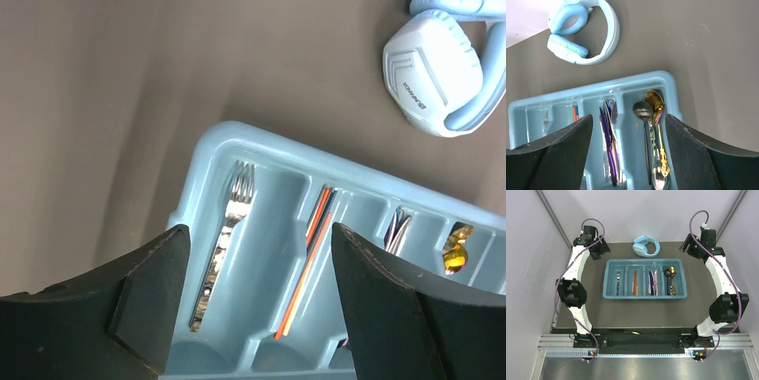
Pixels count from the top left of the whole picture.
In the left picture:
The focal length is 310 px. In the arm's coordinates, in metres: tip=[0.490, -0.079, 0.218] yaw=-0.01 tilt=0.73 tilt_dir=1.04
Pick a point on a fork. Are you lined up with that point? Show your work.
Fork: at (229, 230)
Where the gripper would land if lowered straight down: (207, 185)
Error right in the picture: about 0.041 m
Error up in the picture: about -0.072 m
Picture right, in the arm's axes = (cos(yaw), sin(yaw)) = (cos(-0.01), sin(-0.01)) = (1.000, -0.010)
Picture up, in the arm's axes = (-sin(yaw), cos(yaw)) = (0.010, 1.000)
Move = error right * picture right + error up * picture up = 0.041 * (1.000, -0.010) + (-0.072) * (0.010, 1.000) = (0.040, -0.072) m
New position = tip + move = (0.490, -0.079) + (0.040, -0.072) = (0.530, -0.151) m
Length of the move = sqrt(0.040^2 + (-0.072)^2) = 0.082 m
Lined up (within 0.02 m)? 0.082 >= 0.02, so no
